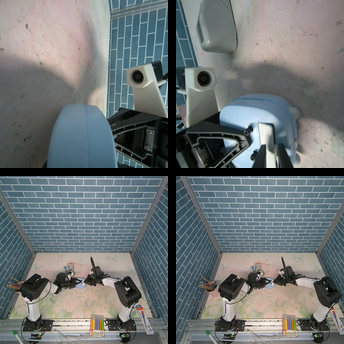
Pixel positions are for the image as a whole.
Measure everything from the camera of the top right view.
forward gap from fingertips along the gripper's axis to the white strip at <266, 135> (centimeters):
0.9
